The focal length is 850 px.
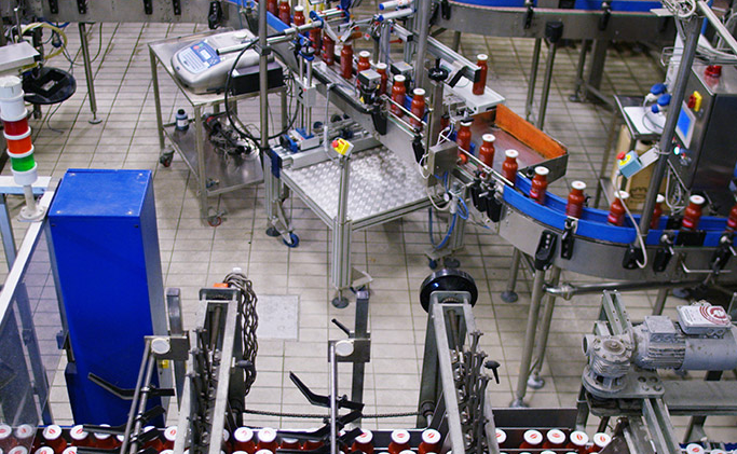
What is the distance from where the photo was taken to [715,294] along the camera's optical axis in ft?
18.6

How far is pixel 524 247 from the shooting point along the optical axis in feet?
14.6

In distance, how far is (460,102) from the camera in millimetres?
5033

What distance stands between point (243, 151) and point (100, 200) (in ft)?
11.1

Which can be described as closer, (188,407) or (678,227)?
(188,407)

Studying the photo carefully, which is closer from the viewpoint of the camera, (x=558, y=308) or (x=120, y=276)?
(x=120, y=276)

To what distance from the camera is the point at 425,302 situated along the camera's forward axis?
3.39 metres

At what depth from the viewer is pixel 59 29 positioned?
736 centimetres

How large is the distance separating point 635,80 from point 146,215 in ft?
20.9

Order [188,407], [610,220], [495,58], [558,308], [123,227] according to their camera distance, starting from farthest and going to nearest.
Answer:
[495,58], [558,308], [610,220], [123,227], [188,407]

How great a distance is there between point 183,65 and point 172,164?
109 centimetres

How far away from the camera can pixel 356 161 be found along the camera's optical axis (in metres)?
5.92

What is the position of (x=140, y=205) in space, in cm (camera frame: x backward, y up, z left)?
(-314, 8, 85)

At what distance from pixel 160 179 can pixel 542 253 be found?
3.49 m

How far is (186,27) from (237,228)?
364cm

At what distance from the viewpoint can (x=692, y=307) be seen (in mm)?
3226

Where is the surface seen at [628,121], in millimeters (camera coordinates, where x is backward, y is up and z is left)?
(-5728, 707, -1740)

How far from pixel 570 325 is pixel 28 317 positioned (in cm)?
355

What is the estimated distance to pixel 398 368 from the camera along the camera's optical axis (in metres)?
5.02

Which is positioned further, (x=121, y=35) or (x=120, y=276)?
(x=121, y=35)

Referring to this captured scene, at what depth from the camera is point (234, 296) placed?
3.05 m

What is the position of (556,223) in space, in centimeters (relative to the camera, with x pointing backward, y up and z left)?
(-426, 2, -94)

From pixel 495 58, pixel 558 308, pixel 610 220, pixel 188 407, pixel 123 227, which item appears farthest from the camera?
pixel 495 58
